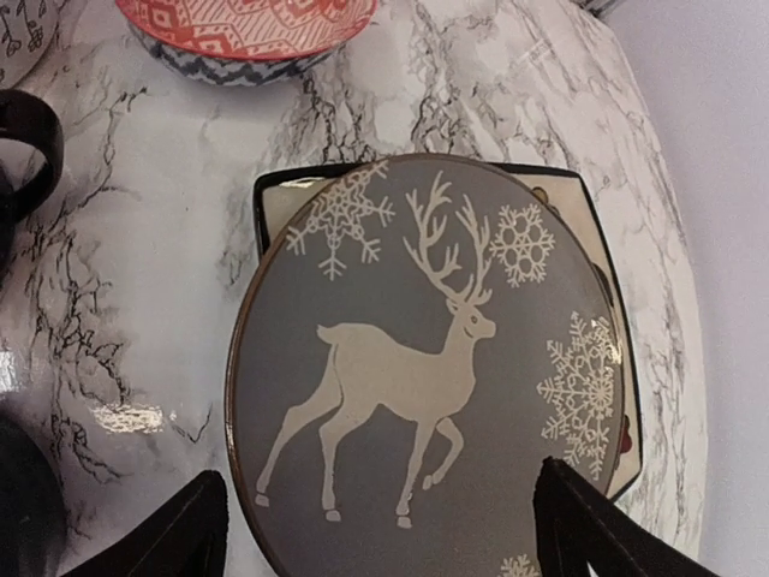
**What vertical correction in the tool frame aligns the tool tip with the pinkish-red patterned bowl located at (249,30)?
A: 5.0 in up
B: 5.0 in down**
A: 5.0 in up

**Lateral offset direction of the grey plate located at (404,393) relative to the TCP: left or right?
A: left
B: right**
B: right

**How far away from the viewer does the grey plate located at (404,393) sit?
A: 6.1 in
B: 12.0 in**
A: 6.1 in

**How far forward along the tool axis does the pinkish-red patterned bowl located at (249,30) sit relative to the gripper's fingertips?
A: 1.4 in
B: 2.9 in
C: 6.1 in**
C: 6.1 in

**Is the pinkish-red patterned bowl located at (249,30) positioned to the left or right of the gripper in this frame?
A: left
B: right**
A: left

